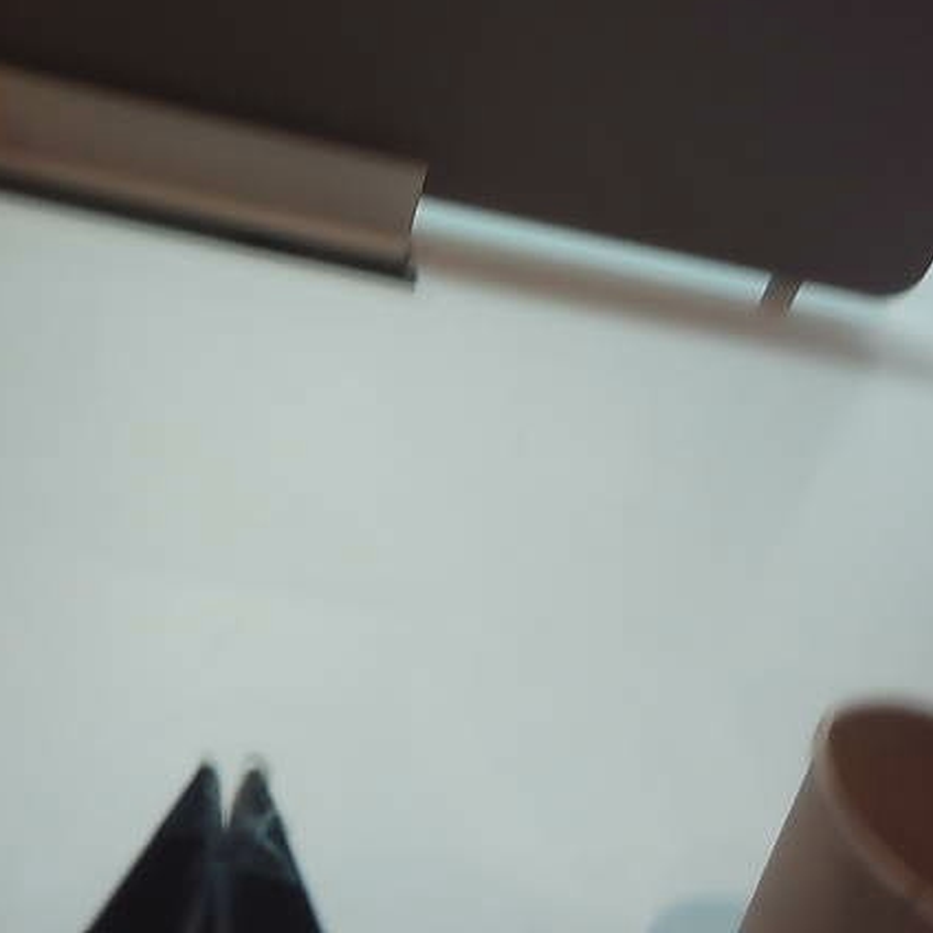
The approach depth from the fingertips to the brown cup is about 4 inches.
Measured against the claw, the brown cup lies right.
